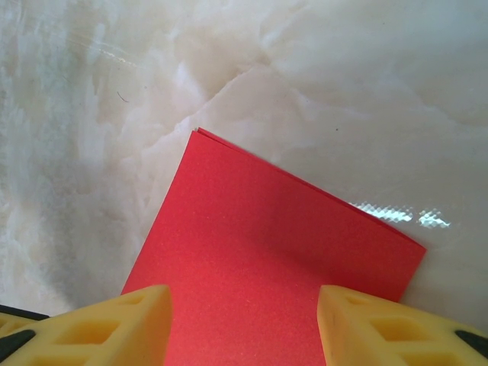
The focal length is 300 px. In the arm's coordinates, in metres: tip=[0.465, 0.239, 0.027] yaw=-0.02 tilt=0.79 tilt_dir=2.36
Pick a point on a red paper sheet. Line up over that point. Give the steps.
Red paper sheet: pixel (246, 240)
Going straight down, the gripper lands at: (267, 290)
Offset right in the image ≈ -0.007 m
Offset up in the image ≈ 0.017 m
Image right, in the arm's axes = (cos(yaw), sin(yaw)) = (cos(-0.02), sin(-0.02)) = (1.000, -0.020)
Image up, in the arm's axes = (-sin(yaw), cos(yaw)) = (0.020, 1.000)
Move = offset right × image right + offset up × image up = -0.007 × (1.000, -0.020) + 0.017 × (0.020, 1.000) = (-0.007, 0.017) m
New position = tip + move = (0.465, 0.239) + (-0.007, 0.017) = (0.458, 0.256) m
Distance to move = √((-0.007)² + 0.017²) = 0.018 m
Lined up before moving (within 0.02 m)? 0.018 < 0.02, so yes
